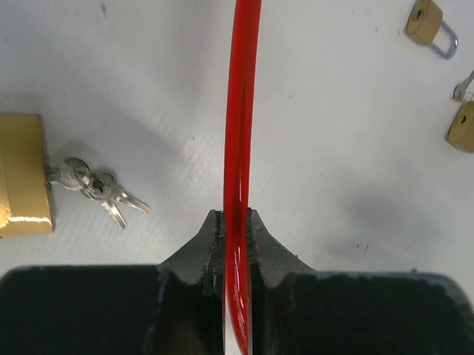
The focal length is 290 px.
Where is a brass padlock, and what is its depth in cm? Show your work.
Pixel: (22, 177)
Endpoints: (27, 115), (27, 234)
Span in the image = 234 − 115 = 119 px
Real span ≈ 6.7 cm
Depth = focal length × real span / span in the image = 290 × 6.7 / 119 = 16.3 cm
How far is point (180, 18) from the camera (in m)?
0.176
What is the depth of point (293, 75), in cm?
22.0
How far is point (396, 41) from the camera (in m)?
0.254
